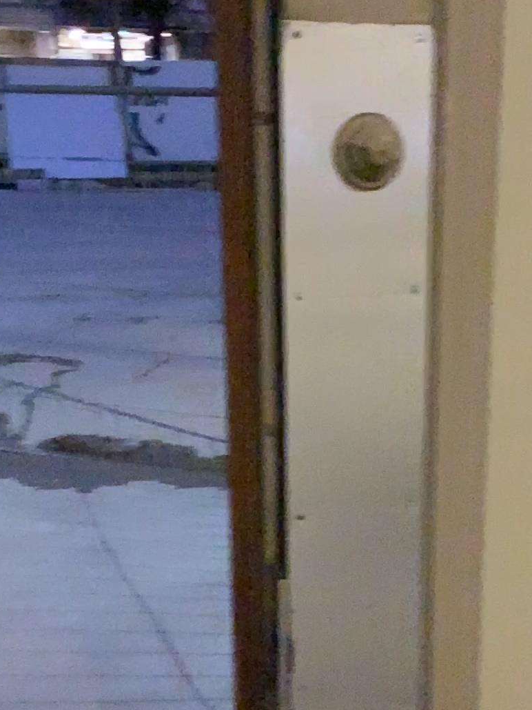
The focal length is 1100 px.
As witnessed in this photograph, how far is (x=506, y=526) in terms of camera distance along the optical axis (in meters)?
1.04

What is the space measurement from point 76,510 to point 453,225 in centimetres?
388

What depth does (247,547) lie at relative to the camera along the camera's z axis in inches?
39.4

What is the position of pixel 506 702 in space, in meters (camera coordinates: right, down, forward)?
(0.24, 0.35, 1.07)

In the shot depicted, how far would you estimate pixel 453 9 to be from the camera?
912 mm

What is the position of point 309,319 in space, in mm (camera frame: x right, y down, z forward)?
(37, -30, 937)

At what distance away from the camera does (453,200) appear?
945 mm

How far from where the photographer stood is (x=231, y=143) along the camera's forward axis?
949 mm

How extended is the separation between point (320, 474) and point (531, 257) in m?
0.27

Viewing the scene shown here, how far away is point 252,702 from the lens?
1012 millimetres

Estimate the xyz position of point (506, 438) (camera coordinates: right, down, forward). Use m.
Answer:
(0.23, 0.08, 1.01)

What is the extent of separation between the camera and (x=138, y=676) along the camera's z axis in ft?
10.3

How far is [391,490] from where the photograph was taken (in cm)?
99

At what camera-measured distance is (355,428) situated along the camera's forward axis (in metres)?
0.97
